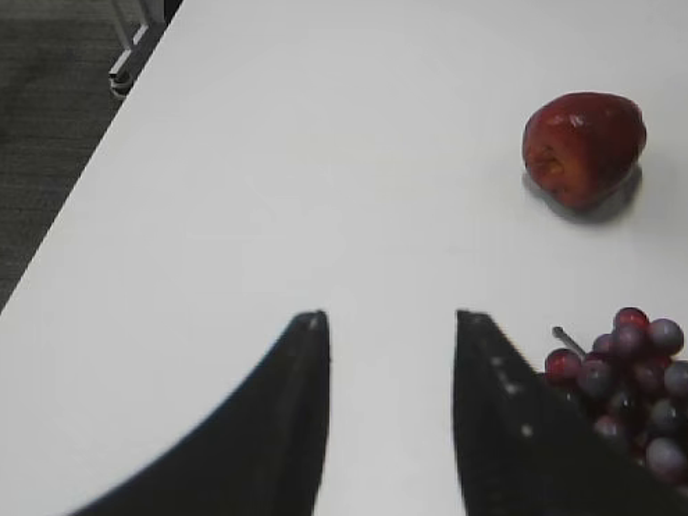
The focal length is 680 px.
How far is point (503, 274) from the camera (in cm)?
41.5
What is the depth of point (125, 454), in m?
0.362
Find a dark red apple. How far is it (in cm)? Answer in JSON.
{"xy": [584, 148], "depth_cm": 40.6}
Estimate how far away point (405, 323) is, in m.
0.397
